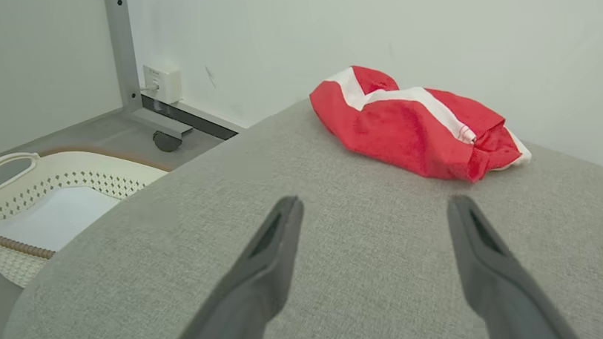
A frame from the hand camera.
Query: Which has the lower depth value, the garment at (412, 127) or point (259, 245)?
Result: point (259, 245)
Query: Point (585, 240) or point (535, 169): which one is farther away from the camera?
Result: point (535, 169)
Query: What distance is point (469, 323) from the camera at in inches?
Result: 8.4
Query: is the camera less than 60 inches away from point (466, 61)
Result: Yes
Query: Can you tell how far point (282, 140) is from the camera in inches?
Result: 15.4
